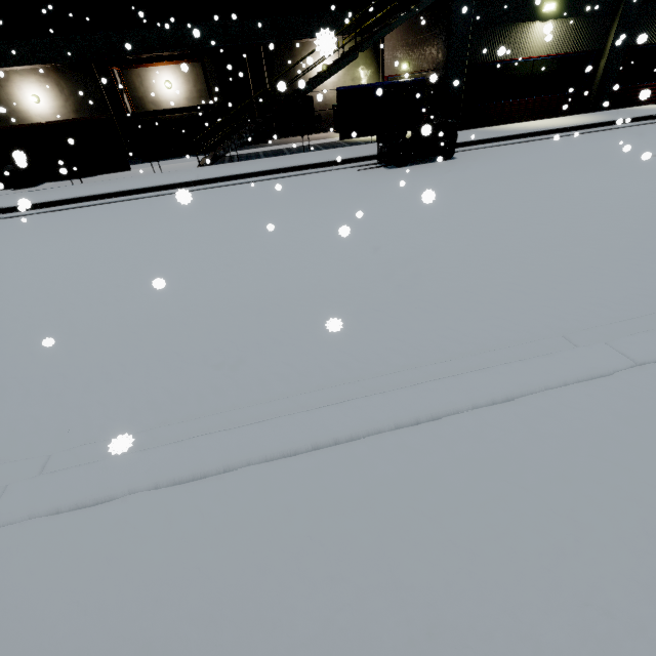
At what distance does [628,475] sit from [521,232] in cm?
494

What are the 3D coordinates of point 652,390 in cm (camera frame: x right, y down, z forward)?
(252, 48, 255)

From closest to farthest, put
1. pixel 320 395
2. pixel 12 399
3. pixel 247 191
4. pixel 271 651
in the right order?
pixel 271 651 → pixel 320 395 → pixel 12 399 → pixel 247 191

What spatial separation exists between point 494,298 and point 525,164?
8.30m

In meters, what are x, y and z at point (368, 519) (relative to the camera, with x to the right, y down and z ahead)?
(0.24, 1.16, 1.98)

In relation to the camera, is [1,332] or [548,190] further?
[548,190]

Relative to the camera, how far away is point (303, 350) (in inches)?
148

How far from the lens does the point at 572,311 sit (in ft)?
12.7

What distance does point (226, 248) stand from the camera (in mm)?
6594

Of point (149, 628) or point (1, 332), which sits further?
point (1, 332)

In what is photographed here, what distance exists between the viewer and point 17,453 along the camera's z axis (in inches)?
116

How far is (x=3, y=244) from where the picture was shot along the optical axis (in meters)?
8.32

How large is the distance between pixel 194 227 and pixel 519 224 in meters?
7.11

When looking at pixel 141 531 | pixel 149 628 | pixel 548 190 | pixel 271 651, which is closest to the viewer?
pixel 271 651

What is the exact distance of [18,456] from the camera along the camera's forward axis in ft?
9.59

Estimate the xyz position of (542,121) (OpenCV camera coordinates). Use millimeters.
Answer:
(9994, -9613, 15266)

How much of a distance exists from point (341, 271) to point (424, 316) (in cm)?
173

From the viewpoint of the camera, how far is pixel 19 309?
529cm

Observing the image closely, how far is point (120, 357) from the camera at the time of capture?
13.1ft

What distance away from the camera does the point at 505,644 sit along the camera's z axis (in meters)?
1.50

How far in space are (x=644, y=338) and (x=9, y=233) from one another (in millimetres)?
13544

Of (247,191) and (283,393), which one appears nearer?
(283,393)

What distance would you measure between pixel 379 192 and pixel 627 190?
551 cm
